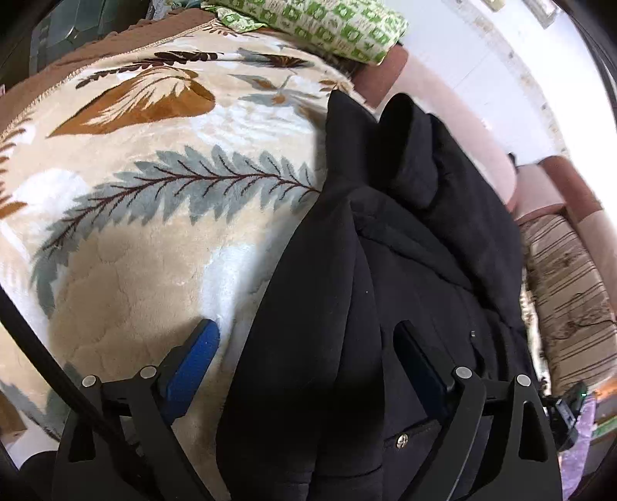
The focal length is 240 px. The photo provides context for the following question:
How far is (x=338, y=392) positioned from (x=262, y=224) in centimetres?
10.6

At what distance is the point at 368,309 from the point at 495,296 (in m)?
0.232

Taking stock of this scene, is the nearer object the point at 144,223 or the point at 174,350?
the point at 174,350

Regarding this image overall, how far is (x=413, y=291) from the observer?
16.3cm

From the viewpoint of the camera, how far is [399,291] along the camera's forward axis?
0.155 meters

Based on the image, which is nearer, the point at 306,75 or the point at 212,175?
the point at 212,175

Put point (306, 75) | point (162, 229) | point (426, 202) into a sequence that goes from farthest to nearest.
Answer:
point (306, 75)
point (426, 202)
point (162, 229)

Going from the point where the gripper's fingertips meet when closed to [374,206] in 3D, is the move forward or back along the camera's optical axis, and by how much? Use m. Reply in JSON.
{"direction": "forward", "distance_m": 0.028}

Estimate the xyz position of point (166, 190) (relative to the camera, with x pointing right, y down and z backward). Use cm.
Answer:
(-8.5, -4.0, -12.1)

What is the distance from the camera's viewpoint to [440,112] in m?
0.493

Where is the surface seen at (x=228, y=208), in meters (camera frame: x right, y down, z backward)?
(-0.048, -0.030, -0.138)

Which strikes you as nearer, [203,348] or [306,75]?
[203,348]

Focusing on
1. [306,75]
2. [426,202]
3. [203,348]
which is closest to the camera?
[203,348]

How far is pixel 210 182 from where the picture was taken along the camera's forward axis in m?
0.140

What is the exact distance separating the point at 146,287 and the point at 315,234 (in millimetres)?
95

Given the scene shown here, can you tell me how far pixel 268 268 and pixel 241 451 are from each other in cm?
10.0

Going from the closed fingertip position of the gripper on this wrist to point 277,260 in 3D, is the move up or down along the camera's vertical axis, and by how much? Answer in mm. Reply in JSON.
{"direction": "up", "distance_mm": 33}

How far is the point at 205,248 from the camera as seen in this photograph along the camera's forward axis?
0.121 meters

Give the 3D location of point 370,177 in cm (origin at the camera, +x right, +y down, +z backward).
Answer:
(5.1, -6.4, -17.7)

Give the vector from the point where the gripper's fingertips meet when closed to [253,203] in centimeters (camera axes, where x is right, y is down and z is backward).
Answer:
(-3.4, -7.0, -1.9)

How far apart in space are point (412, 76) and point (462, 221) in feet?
1.783

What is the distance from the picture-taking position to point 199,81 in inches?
6.82

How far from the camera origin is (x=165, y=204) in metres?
0.118

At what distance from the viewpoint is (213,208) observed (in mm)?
133

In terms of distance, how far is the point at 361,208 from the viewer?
6.01 inches

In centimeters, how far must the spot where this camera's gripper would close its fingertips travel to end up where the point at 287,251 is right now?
3.9

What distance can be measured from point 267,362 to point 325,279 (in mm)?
47
